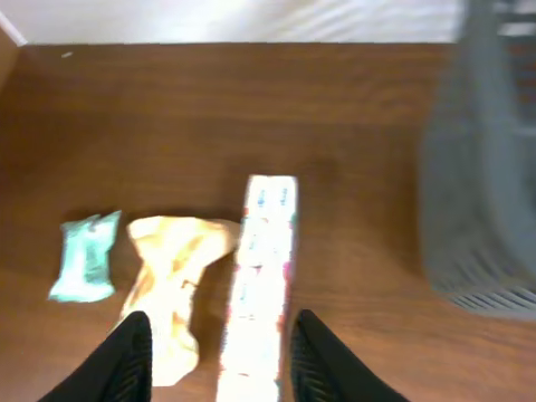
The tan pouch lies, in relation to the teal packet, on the right side of it in the image.
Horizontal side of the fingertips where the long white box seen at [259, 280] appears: right
